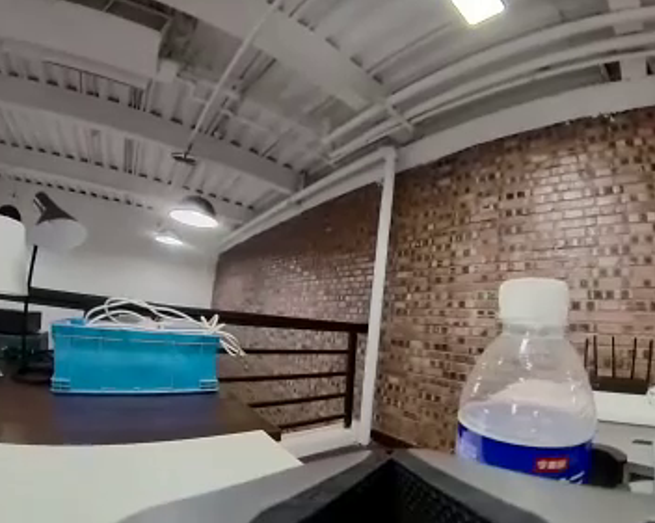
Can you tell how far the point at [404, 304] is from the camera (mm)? 1978 mm
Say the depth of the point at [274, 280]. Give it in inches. 142.8 in
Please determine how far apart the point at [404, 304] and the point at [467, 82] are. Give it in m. 1.573 m
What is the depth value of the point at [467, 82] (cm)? 156.3 cm
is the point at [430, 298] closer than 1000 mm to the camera No
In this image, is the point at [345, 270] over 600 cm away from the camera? No
